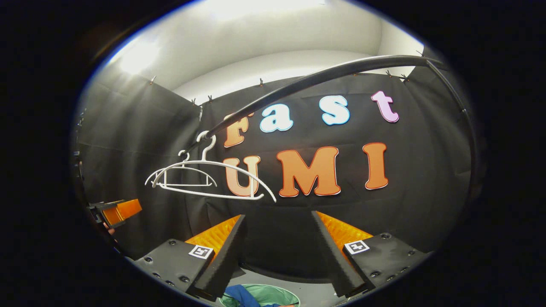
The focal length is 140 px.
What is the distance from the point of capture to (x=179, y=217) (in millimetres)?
825

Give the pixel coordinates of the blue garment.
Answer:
[239, 295]

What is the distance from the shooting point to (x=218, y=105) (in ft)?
3.81

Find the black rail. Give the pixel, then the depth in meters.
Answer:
(315, 79), 0.154 meters

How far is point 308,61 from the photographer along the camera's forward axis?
143.0 centimetres

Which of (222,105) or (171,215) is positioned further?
(222,105)

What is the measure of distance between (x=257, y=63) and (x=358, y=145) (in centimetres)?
196.5

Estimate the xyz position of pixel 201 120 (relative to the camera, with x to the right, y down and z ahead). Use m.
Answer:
(-0.725, -0.413, 1.182)

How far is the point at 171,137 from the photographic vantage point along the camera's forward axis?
3.010 ft

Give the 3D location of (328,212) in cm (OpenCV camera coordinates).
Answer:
(34.0, 39.3, 74.0)

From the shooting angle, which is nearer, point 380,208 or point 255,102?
point 255,102

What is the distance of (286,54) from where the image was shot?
1559mm

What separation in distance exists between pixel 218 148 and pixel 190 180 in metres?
0.40

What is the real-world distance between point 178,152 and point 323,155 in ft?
3.68

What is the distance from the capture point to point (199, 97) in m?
1.61

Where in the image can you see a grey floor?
[315, 294]

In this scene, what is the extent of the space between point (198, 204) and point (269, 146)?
2.775ft

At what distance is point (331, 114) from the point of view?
0.83 metres

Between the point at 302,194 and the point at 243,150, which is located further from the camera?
the point at 243,150

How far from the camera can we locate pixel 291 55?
1528 mm

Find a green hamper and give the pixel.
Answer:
[273,295]
